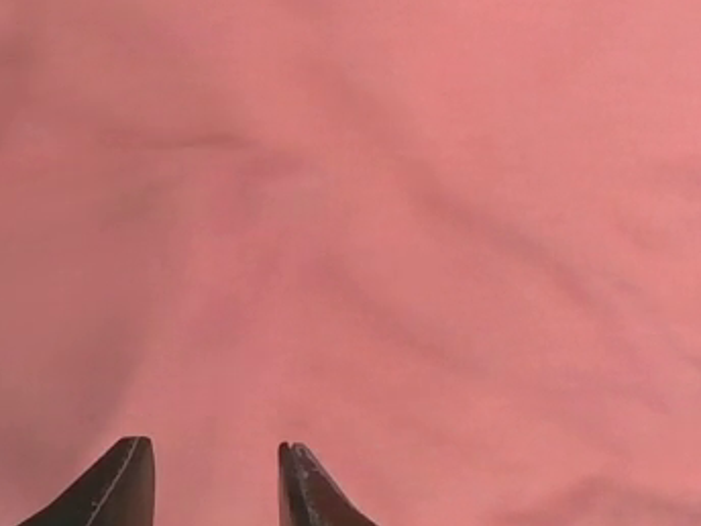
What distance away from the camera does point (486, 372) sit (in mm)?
247

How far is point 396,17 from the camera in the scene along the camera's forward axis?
0.208m

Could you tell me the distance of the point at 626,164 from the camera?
0.814ft

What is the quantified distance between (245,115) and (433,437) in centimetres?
11.4

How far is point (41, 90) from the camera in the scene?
0.177 meters

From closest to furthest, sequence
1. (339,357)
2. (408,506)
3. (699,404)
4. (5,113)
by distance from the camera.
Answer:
1. (5,113)
2. (339,357)
3. (408,506)
4. (699,404)

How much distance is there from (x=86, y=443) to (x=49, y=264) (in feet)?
0.163

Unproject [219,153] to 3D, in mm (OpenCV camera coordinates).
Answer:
(-33, -27, 198)

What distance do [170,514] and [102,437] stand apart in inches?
1.26

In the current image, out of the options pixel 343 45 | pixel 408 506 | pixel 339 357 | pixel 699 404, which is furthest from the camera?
pixel 699 404

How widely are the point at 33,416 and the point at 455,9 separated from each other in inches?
5.95

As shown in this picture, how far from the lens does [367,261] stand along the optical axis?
222 mm

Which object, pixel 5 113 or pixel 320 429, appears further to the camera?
pixel 320 429

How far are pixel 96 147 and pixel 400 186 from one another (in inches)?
3.20

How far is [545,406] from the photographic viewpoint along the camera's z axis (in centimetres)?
26.0

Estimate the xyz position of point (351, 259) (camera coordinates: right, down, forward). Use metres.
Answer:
(0.000, -0.001, 0.220)

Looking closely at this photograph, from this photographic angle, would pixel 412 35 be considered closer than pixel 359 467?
Yes

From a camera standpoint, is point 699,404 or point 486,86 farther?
point 699,404

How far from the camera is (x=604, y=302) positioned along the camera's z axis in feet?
0.848

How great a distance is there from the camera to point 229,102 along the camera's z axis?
0.196m

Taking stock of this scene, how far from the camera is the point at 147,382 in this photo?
20.4 cm

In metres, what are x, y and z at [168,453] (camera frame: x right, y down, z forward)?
(-0.050, 0.052, 0.211)

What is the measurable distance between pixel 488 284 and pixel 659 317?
6.8cm
